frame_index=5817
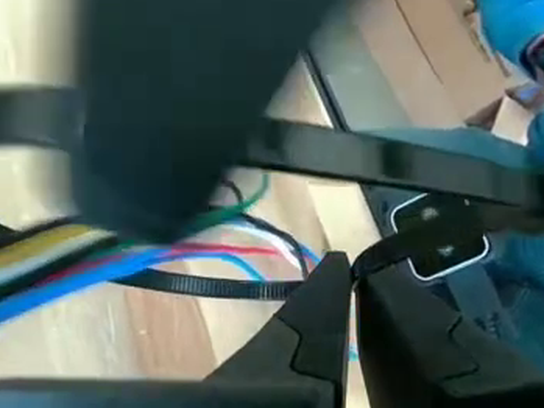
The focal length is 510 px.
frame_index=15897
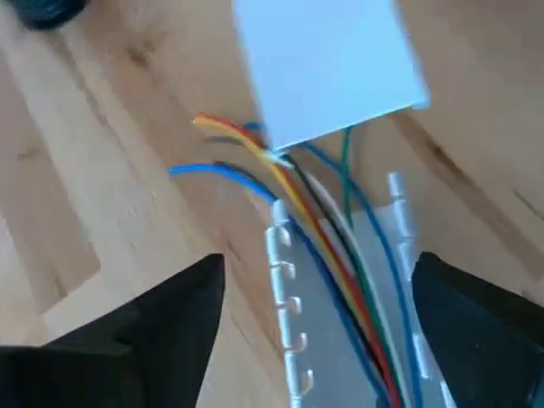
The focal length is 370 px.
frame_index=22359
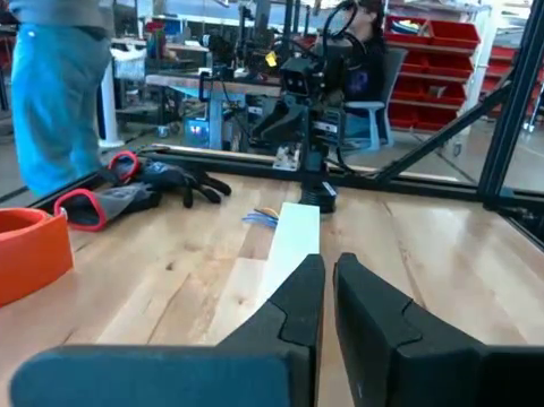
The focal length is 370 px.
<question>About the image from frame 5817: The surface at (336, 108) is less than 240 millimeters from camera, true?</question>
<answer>no</answer>
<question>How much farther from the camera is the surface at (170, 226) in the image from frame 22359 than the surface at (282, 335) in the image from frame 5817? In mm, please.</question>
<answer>469 millimeters</answer>
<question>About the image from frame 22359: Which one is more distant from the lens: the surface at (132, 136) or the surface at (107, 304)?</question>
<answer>the surface at (132, 136)</answer>
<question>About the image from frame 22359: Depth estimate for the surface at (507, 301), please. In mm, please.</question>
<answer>412 millimeters</answer>
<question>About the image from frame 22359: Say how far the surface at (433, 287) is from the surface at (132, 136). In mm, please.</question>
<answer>3818 millimeters</answer>
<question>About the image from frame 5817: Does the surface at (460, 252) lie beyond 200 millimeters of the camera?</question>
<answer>yes</answer>
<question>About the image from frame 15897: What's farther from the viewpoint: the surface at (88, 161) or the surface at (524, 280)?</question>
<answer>the surface at (88, 161)</answer>
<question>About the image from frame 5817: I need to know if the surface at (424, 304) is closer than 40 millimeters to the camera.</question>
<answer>no</answer>
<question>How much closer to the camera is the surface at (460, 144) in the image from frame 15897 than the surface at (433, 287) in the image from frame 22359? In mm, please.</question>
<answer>261 millimeters</answer>
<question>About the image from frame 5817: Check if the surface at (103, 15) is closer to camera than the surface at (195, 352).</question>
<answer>yes</answer>
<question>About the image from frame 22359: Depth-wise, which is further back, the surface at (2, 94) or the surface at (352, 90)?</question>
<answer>the surface at (2, 94)</answer>
